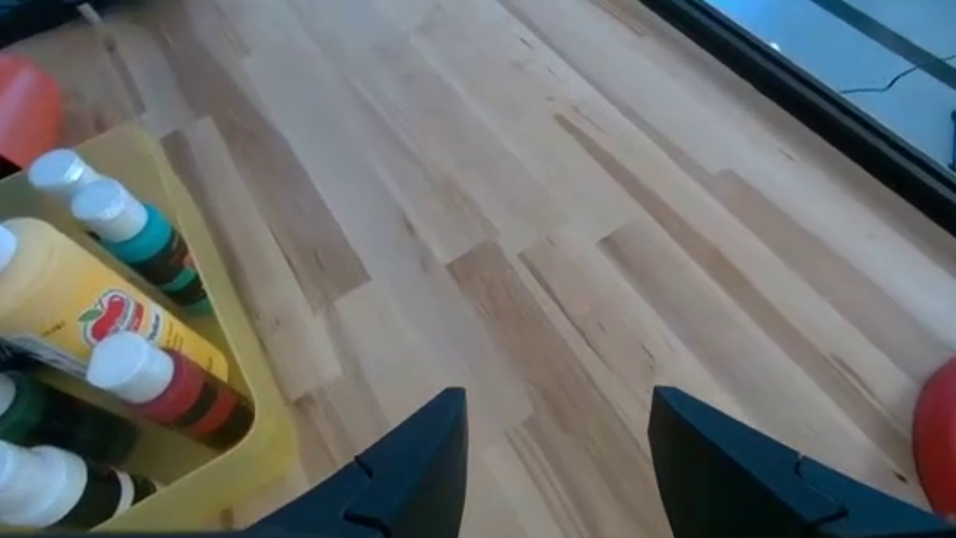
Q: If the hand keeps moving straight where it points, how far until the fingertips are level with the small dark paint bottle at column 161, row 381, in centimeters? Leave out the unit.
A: 12.8
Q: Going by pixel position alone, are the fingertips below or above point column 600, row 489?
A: above
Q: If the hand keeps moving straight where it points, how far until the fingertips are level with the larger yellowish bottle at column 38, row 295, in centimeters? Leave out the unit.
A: 11.4
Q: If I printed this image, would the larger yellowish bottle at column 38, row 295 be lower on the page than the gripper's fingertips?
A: no
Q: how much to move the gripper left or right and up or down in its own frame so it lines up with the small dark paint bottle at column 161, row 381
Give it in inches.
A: left by 6.8 and down by 2.5
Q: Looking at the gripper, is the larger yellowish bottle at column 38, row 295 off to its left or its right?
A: left
